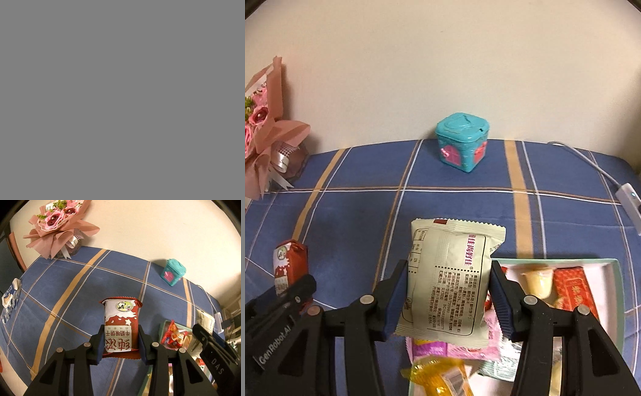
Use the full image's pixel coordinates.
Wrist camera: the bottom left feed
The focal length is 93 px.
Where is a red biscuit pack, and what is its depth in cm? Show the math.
Pixel: (120, 325)
Opposite edges: (104, 326), (138, 324)
Apparent size = sqrt((138 - 104)^2 + (326 - 324)^2) = 34 px
Physical size ≈ 3.9 cm
Distance from the camera = focal length * physical size / apparent size = 93 * 3.9 / 34 = 10.7 cm
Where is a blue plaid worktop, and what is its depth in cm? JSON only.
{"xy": [67, 293], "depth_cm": 27.0}
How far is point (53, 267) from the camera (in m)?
0.32
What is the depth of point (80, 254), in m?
0.38
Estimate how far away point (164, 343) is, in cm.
20.2
